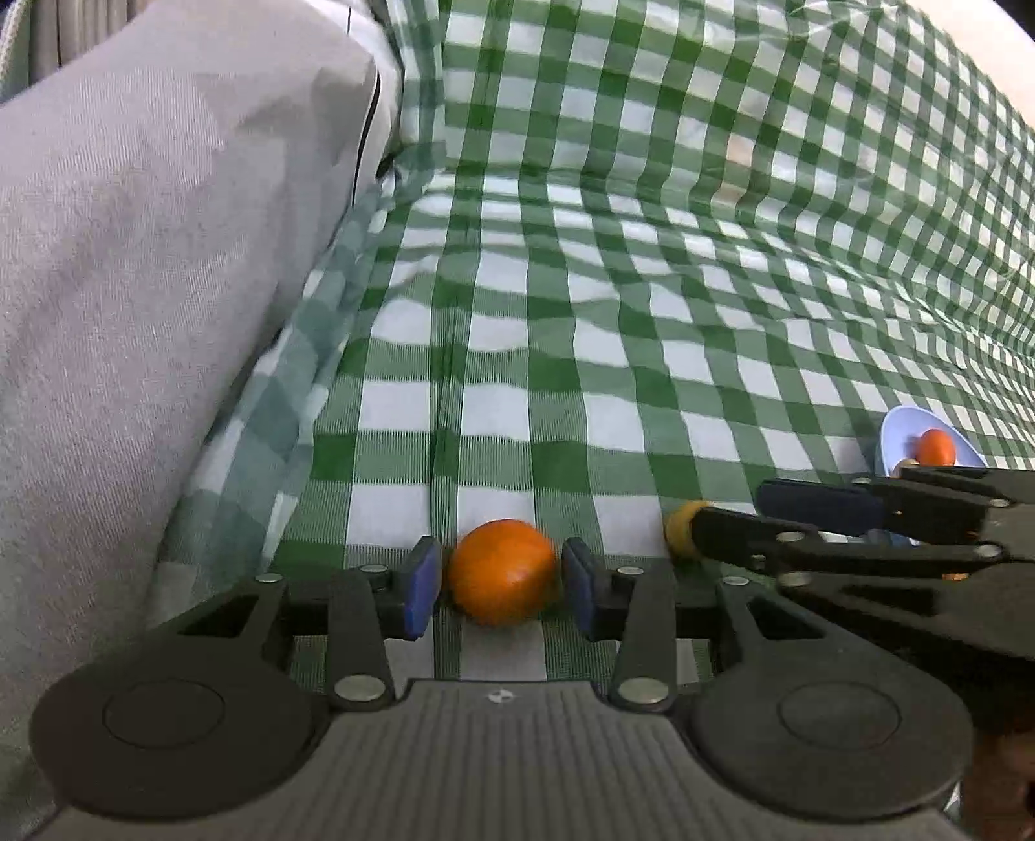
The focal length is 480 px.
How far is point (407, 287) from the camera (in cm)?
27.3
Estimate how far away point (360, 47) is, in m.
0.235
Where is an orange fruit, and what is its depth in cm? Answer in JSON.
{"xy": [502, 571], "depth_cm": 13.8}
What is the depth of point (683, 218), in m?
0.432
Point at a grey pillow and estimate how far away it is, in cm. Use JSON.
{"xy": [143, 272], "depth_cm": 10.7}
